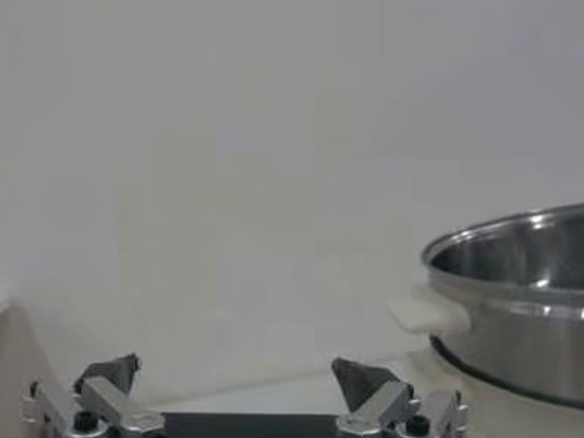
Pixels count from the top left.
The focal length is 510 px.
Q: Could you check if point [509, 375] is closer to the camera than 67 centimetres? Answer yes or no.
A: Yes
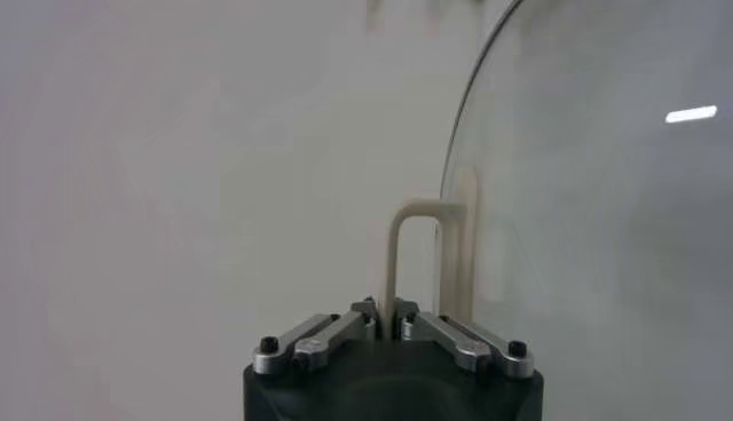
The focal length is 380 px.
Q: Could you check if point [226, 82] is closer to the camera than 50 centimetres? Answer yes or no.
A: No
